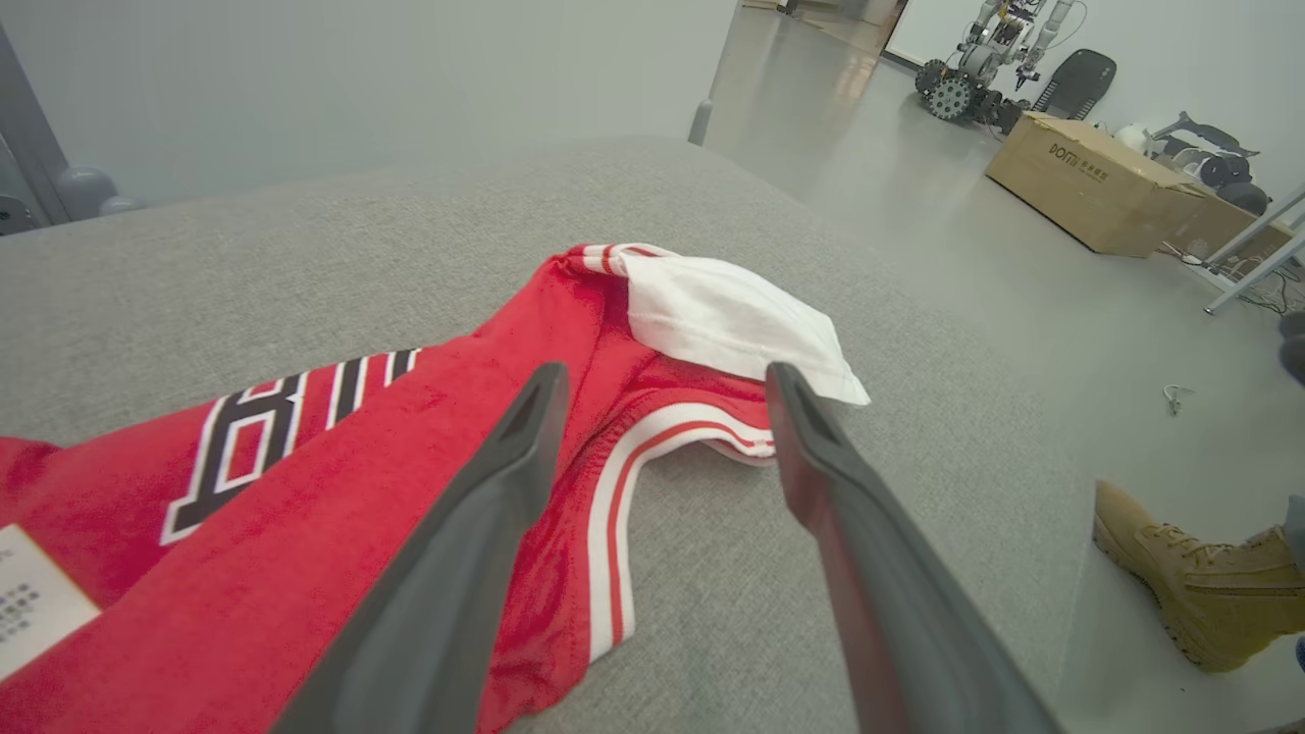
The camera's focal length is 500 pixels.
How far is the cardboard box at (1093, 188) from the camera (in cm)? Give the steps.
Actual span ~ 67.8 cm
Opposite edges: (1006, 142), (1173, 231)
Apparent span = sqrt((1173 - 1006)**2 + (231 - 142)**2) = 189 px
Depth = focal length * actual span / apparent span = 500 * 67.8 / 189 = 179.4 cm
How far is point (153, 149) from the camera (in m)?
0.469
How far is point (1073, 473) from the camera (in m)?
0.303
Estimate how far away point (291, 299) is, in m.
0.219
